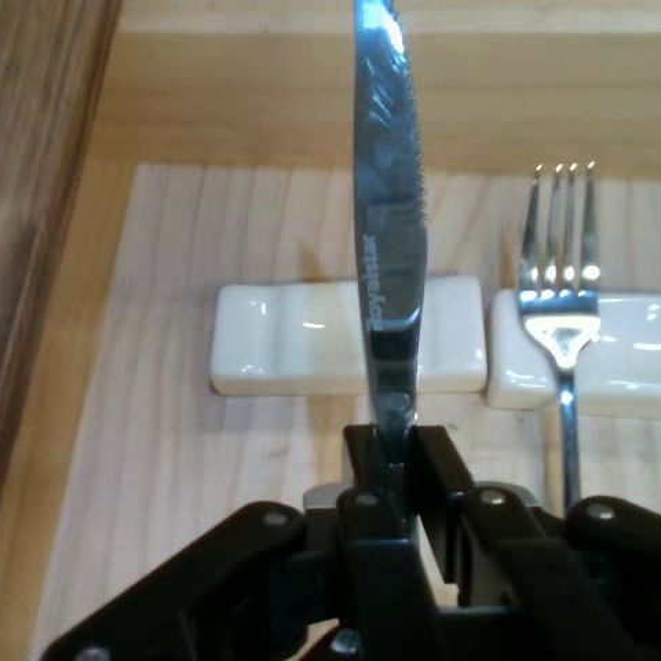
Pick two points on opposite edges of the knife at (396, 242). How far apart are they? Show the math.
True size ≈ 1.3 cm
Endpoints: (355, 242), (426, 242)
Size in pixels = 426 - 355 = 71 px
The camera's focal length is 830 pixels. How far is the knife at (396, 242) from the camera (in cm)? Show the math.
Depth = focal length * true size / size in pixels = 830 * 1.3 / 71 = 15.2 cm
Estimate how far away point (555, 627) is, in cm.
9.6
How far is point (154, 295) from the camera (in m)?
0.362
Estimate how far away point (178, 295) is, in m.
0.360
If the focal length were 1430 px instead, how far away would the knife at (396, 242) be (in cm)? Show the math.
Depth = focal length * true size / size in pixels = 1430 * 1.3 / 71 = 26.2 cm
